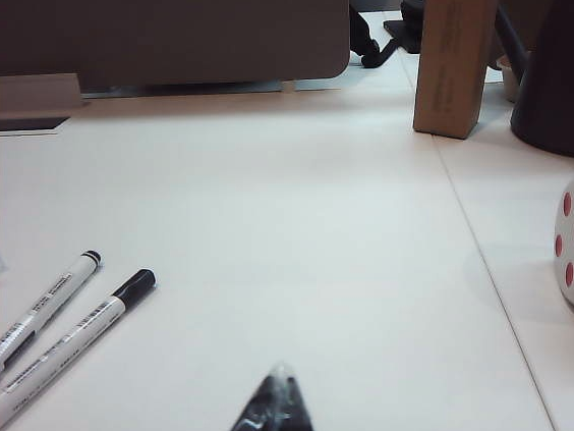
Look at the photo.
Input: Which way is the marker at 35,378 from the fingertips, left or right, and how far?
a. right: 16.0 cm b. left: 16.0 cm
Output: b
